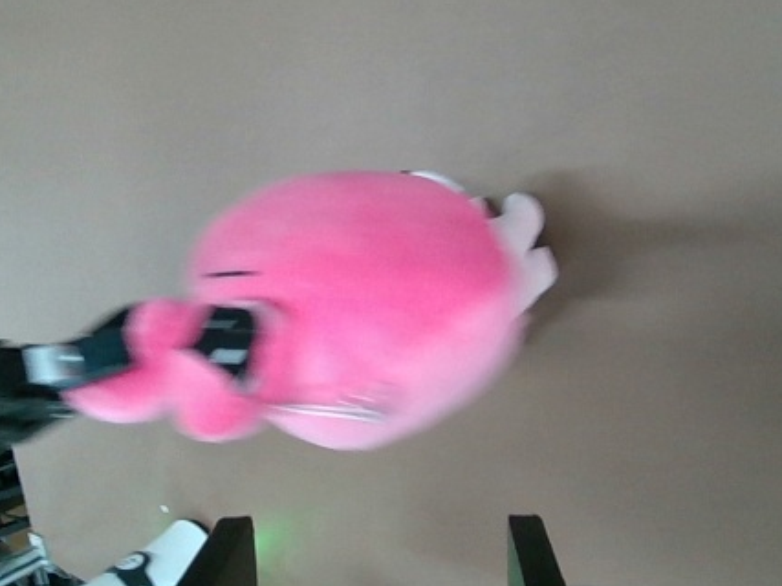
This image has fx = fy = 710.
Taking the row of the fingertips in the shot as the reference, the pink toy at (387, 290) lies above it.
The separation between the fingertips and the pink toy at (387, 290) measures 16 centimeters.
